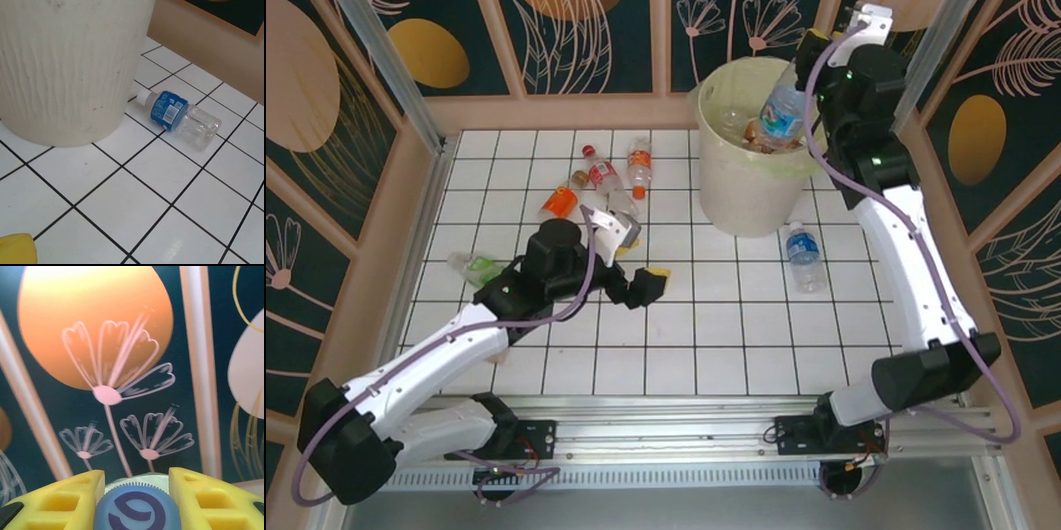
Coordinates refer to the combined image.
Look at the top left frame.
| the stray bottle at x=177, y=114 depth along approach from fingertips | 36.6 cm |
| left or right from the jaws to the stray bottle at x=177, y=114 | Right |
